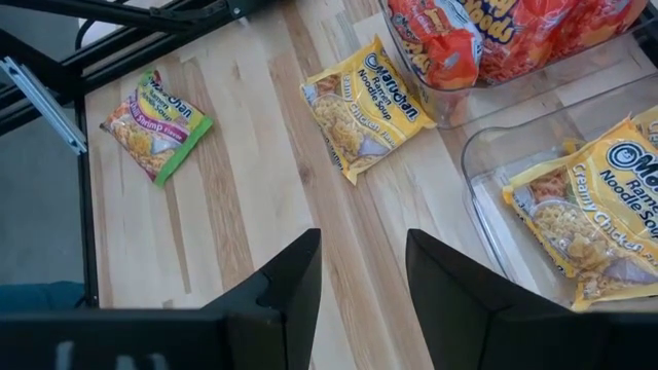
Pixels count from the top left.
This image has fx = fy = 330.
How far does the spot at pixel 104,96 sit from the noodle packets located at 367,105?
Approx. 0.452m
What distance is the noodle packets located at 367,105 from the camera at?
Approx. 0.373m
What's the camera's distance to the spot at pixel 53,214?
Approx. 0.524m
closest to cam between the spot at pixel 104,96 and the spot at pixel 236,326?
The spot at pixel 236,326
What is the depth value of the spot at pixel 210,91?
Approx. 0.489m
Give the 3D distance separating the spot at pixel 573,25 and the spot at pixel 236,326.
Approx. 0.400m
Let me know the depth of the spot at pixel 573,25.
Approx. 0.310m
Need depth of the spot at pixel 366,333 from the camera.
Approx. 0.353m
